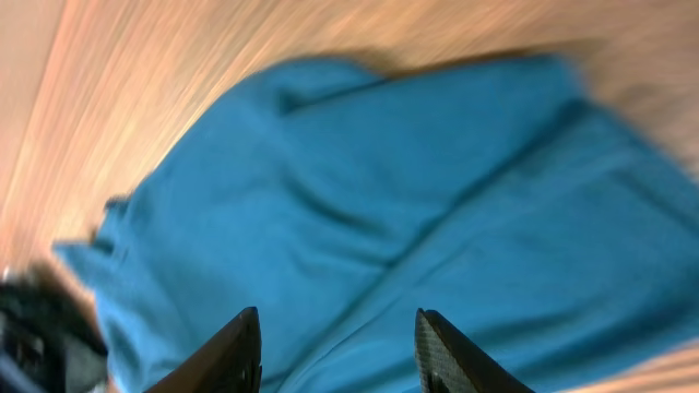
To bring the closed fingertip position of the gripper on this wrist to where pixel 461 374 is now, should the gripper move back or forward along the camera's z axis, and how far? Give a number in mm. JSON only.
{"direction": "back", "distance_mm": 31}

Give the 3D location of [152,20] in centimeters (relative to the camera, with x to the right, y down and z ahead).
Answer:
(-19.6, -17.8, 35.5)

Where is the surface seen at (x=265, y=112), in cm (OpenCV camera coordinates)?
(-7.0, -7.3, 31.1)

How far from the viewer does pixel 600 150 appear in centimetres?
19.5

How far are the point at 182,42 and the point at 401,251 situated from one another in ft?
0.938

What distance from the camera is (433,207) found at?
25.6 cm

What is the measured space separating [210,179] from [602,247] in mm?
336

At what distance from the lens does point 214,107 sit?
34.0 cm

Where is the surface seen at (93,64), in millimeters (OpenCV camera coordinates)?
(-304, -157, 421)

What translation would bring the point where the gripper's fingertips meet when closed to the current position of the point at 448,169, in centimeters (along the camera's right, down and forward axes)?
(7.1, -5.3, 15.0)

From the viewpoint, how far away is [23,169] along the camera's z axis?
58.4cm

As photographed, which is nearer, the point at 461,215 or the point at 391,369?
the point at 461,215

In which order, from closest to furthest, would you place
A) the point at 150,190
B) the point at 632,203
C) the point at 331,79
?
1. the point at 632,203
2. the point at 331,79
3. the point at 150,190

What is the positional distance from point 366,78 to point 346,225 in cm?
11.8

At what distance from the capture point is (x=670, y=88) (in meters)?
0.182

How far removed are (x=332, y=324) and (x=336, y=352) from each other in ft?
0.094

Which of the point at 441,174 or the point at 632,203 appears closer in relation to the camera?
the point at 632,203

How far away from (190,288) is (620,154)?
434 mm

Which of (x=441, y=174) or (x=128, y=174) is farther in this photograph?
(x=128, y=174)

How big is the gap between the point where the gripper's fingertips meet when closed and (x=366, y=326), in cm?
23.1

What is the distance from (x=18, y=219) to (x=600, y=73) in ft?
2.873

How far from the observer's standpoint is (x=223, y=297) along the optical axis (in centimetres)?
40.0

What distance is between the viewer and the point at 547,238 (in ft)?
0.732

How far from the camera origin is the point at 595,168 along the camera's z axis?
0.655ft

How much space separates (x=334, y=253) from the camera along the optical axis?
30.9cm

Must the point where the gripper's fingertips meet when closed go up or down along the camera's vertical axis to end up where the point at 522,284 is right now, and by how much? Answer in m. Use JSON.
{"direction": "down", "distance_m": 0.025}

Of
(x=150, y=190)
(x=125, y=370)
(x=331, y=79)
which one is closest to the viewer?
(x=331, y=79)
